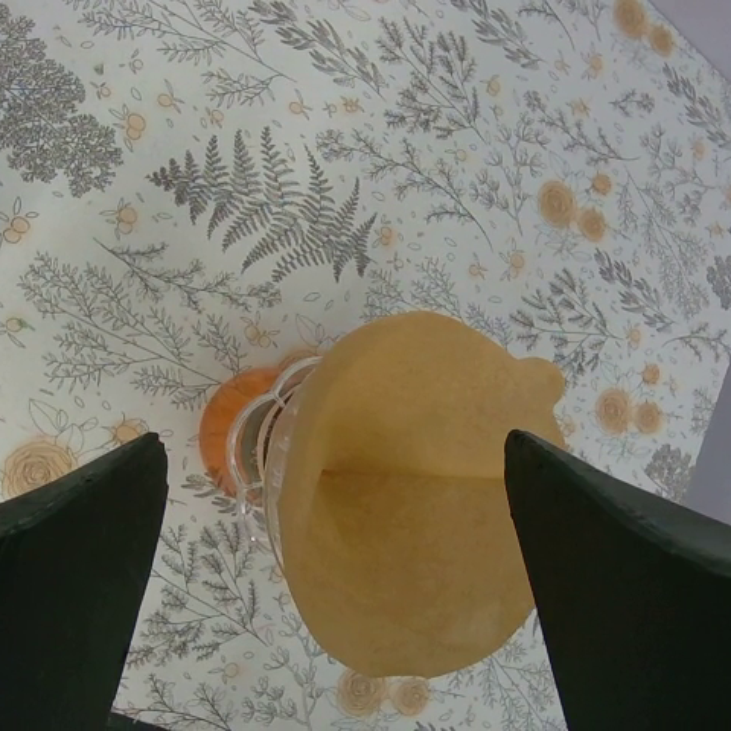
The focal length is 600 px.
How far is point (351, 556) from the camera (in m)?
0.218
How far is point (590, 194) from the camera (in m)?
0.509
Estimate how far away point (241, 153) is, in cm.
39.7
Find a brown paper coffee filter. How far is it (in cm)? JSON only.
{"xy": [402, 562], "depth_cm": 21.7}
